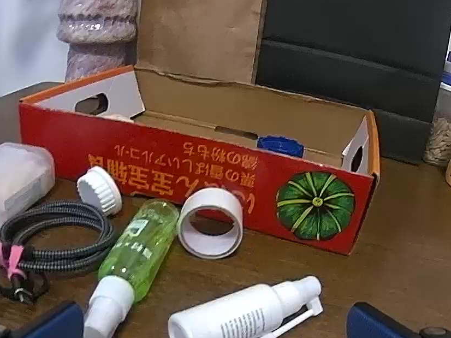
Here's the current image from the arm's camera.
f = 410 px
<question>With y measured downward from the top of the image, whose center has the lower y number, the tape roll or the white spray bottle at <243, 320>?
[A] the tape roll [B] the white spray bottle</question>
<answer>[A] the tape roll</answer>
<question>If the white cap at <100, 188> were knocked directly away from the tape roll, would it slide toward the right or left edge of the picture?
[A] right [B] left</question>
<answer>[B] left</answer>
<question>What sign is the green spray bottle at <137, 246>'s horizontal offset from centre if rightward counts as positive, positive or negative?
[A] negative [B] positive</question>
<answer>[A] negative</answer>
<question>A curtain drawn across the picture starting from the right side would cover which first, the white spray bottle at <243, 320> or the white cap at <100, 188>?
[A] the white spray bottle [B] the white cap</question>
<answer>[A] the white spray bottle</answer>
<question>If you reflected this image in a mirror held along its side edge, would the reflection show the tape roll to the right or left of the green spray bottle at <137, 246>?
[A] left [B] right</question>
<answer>[A] left</answer>
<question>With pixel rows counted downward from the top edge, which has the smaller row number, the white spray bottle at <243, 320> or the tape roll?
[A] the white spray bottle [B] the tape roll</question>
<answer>[B] the tape roll</answer>
